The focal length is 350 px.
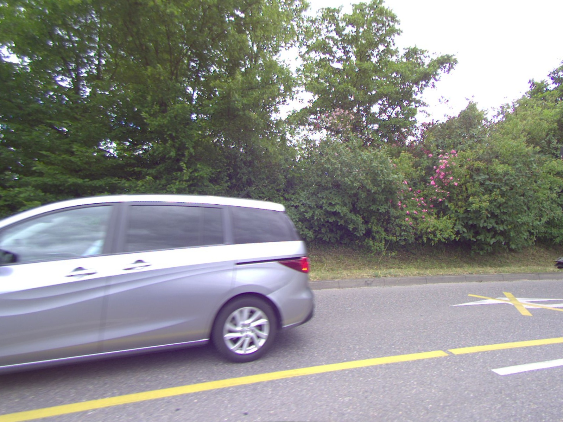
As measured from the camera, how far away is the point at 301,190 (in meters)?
10.7

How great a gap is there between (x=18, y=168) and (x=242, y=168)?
16.4ft

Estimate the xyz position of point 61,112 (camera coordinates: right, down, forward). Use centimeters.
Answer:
(-454, -197, 724)

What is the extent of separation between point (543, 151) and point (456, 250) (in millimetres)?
4065

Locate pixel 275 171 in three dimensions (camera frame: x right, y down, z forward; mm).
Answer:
(-160, -1099, 10015)

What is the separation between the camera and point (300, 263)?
3.61m

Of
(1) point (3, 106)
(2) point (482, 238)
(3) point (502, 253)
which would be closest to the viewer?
(1) point (3, 106)

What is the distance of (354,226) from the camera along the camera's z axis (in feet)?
29.5

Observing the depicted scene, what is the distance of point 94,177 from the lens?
26.0 ft

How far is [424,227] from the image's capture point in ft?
29.0

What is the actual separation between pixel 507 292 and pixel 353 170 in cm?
382

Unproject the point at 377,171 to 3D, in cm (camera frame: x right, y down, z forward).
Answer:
(221, -87, 796)

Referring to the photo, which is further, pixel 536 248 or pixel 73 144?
pixel 536 248

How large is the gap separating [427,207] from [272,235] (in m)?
7.02

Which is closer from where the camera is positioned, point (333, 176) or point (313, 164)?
point (333, 176)

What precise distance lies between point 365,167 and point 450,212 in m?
2.48

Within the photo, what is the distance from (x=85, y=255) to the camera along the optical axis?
2810mm

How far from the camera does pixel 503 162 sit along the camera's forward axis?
28.8 feet

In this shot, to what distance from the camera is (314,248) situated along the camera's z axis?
12.0ft

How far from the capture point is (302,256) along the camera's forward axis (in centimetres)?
359

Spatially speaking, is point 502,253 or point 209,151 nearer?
point 209,151

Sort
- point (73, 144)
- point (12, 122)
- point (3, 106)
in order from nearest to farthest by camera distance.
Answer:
point (73, 144) → point (12, 122) → point (3, 106)

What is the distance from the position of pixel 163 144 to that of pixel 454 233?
855 centimetres
